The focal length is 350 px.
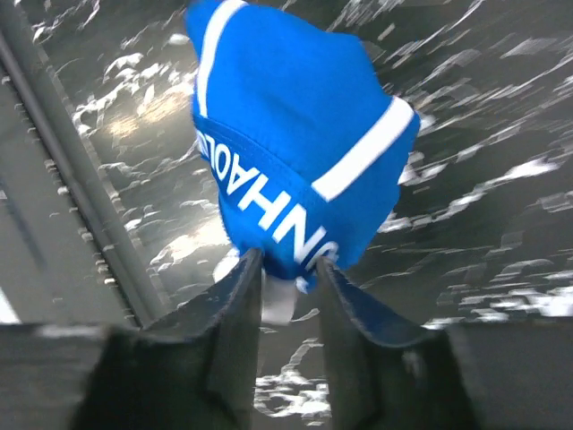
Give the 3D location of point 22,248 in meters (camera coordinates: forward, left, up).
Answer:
(0.351, 0.271, -0.030)

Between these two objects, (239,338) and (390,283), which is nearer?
(239,338)

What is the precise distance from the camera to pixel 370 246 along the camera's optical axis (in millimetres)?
322

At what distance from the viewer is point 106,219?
1.124ft

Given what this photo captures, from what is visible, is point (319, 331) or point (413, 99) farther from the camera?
point (319, 331)

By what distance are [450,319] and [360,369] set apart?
1.042ft

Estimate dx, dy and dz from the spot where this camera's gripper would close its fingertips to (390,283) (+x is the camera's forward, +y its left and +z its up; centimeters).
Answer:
(17.7, -9.6, -4.1)

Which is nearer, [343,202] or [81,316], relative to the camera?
[343,202]

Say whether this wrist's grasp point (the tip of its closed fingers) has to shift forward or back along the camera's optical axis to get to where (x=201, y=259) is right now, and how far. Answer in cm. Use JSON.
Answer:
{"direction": "forward", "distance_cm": 19.0}

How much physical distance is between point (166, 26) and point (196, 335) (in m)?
0.321

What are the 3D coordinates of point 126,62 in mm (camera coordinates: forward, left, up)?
(315, 148, 142)

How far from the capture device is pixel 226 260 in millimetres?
337

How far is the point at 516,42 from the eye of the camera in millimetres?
284

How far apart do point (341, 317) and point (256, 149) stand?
0.253 ft

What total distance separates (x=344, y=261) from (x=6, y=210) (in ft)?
1.192

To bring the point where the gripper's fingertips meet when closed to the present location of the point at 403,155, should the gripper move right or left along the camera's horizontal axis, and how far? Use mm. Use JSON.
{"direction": "right", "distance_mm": 50}

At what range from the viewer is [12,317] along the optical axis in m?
0.365

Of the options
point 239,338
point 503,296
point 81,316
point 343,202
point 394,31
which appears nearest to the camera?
point 239,338

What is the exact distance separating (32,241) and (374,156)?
364 millimetres

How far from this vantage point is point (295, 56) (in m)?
0.145

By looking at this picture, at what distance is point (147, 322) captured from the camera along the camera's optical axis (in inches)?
14.13

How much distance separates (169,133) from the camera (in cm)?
32.2

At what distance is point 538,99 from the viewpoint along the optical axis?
0.289m

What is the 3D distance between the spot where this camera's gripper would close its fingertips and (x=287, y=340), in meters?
0.221

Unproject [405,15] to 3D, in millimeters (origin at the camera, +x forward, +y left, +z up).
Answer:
(288, -95, 168)

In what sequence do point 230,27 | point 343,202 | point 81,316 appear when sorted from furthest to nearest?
point 81,316, point 230,27, point 343,202
